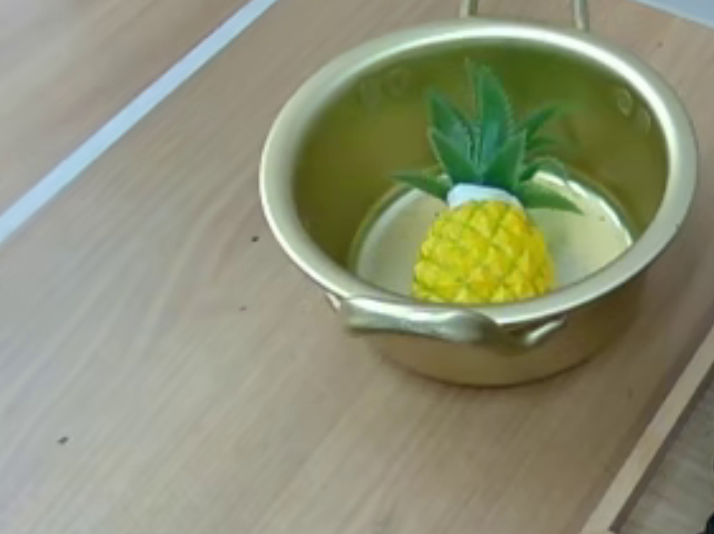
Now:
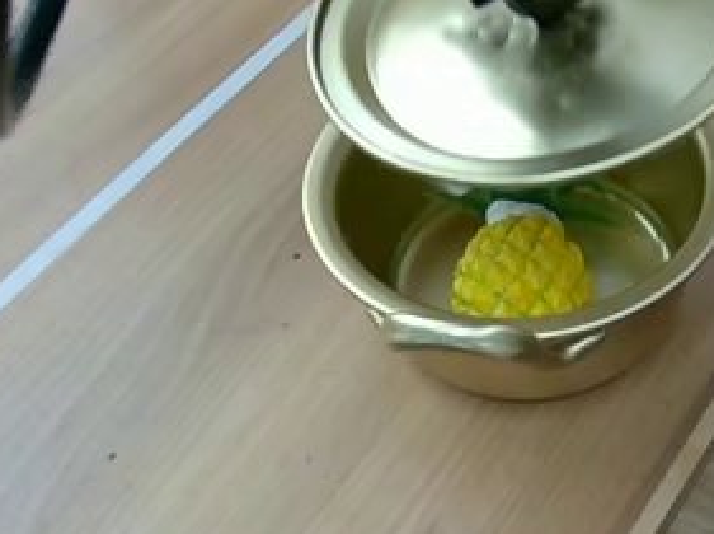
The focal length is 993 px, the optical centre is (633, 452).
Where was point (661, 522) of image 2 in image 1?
[621, 510]
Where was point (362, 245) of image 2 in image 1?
[320, 228]
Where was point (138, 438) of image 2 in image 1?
[90, 422]
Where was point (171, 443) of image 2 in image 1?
[124, 427]
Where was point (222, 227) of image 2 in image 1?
[178, 208]
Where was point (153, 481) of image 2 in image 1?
[106, 466]
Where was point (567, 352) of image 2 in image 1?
[528, 337]
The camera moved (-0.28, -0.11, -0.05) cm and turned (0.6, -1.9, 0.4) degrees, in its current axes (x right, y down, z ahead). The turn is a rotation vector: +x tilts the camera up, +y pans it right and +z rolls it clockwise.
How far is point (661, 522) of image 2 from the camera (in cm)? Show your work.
Same point in image 1: (621, 510)
Lens distortion: small
Without the rotation = (621, 510) rotated by (-0.6, 1.9, -0.4) degrees = (654, 520)
Shift in x = 654 − 661 = -7 px, too small to triangulate
Depth ≈ 35.7 cm
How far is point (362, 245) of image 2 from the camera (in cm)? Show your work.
Same point in image 1: (320, 228)
Lens distortion: small
Without the rotation = (320, 228) rotated by (-0.6, 1.9, -0.4) degrees = (355, 243)
Shift in x = 355 − 362 = -7 px, too small to triangulate
Depth ≈ 40.2 cm
